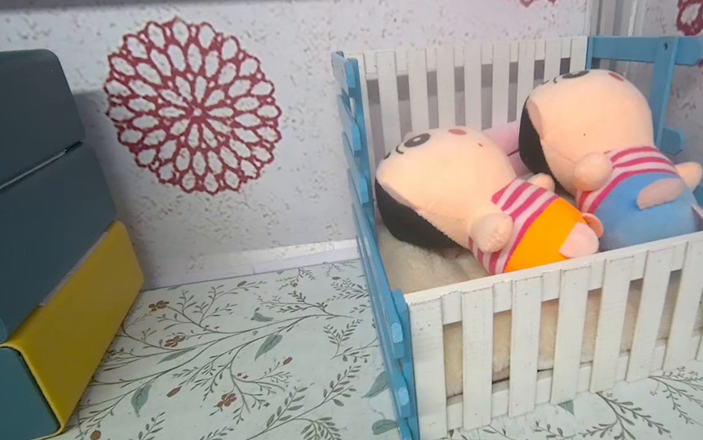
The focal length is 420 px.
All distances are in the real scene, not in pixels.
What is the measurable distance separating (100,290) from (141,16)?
9.94 inches

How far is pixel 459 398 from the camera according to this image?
25.8cm

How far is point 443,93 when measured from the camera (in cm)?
45.9

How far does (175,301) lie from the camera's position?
1.597 ft

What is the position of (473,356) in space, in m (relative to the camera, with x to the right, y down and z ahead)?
(0.074, 0.077, 0.241)

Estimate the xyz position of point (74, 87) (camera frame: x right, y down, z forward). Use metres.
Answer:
(-0.269, -0.122, 0.504)

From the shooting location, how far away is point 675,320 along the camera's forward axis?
25.1cm

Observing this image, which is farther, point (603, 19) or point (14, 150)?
point (603, 19)

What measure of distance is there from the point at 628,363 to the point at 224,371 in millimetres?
317

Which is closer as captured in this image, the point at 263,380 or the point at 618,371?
the point at 618,371

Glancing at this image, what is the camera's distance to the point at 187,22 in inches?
18.97

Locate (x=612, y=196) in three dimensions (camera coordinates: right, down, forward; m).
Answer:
(0.190, -0.017, 0.276)

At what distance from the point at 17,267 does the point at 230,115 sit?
24.6 centimetres

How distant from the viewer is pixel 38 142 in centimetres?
38.7

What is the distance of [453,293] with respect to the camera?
0.229 m

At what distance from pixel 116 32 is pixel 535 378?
1.619 feet

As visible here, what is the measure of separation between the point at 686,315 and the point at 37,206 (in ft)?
1.549

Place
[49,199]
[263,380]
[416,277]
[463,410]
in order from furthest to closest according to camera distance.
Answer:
[49,199]
[263,380]
[416,277]
[463,410]

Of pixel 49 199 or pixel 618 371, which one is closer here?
pixel 618 371

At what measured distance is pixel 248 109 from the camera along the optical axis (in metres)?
0.508

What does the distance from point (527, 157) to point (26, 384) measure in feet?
1.308

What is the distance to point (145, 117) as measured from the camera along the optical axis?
51.2 centimetres

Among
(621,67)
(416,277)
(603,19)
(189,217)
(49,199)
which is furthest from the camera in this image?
(189,217)
